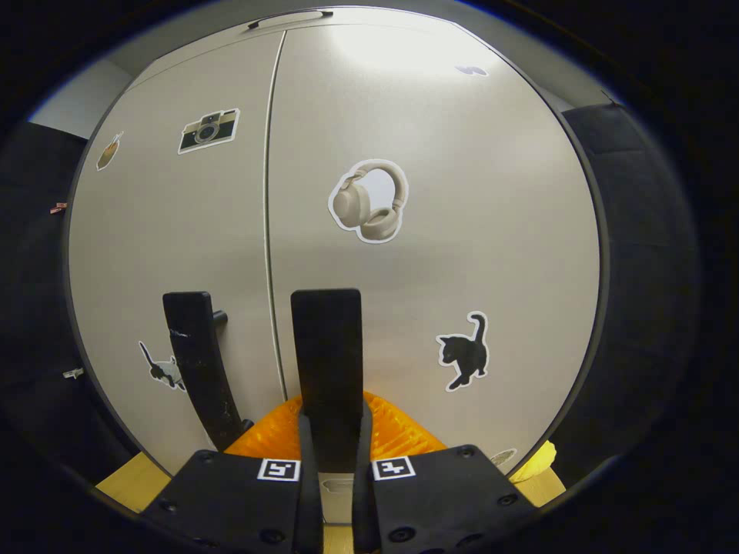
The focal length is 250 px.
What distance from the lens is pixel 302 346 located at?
0.305 ft

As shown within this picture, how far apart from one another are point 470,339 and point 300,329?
107 mm

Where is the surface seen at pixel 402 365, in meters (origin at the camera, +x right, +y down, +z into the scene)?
(0.022, 0.060, 0.141)

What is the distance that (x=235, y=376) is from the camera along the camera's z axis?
0.132 metres

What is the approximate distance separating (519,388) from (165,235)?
294 mm

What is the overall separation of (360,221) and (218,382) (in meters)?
0.123

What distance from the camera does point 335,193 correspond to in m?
0.130

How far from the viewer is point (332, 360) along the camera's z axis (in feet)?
0.313

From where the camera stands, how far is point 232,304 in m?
0.130

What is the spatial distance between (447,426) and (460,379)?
0.163 ft

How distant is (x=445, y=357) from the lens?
14.2 cm

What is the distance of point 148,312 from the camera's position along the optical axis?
124 millimetres

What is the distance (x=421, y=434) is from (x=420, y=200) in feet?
0.437

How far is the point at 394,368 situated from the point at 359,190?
0.121 m

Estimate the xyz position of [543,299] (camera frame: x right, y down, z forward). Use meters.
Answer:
(0.128, 0.017, 0.147)

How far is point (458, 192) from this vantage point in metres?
0.135

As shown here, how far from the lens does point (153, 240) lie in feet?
0.396

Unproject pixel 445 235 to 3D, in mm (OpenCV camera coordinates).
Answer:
(45, -27, 137)
